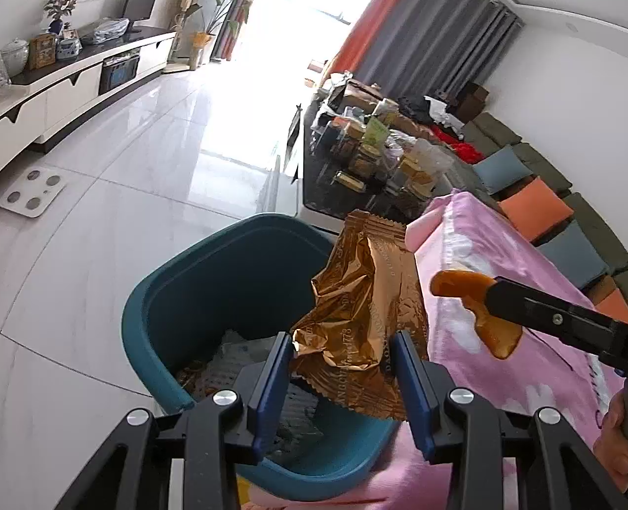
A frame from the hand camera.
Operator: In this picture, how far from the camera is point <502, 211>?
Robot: 1.7 m.
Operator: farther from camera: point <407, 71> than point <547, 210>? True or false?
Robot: True.
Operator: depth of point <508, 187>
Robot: 1.8 m.
